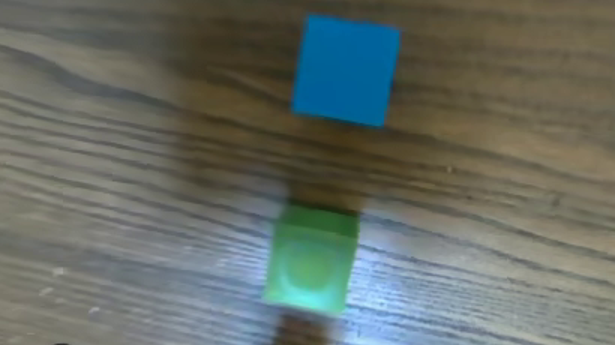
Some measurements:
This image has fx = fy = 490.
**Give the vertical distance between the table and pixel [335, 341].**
0 millimeters

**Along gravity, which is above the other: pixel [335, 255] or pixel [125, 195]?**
pixel [335, 255]

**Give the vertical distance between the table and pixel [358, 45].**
27 millimeters

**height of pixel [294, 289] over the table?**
28 millimeters

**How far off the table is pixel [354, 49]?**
27 millimeters

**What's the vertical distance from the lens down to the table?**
167 millimeters

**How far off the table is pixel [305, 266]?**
28 millimeters

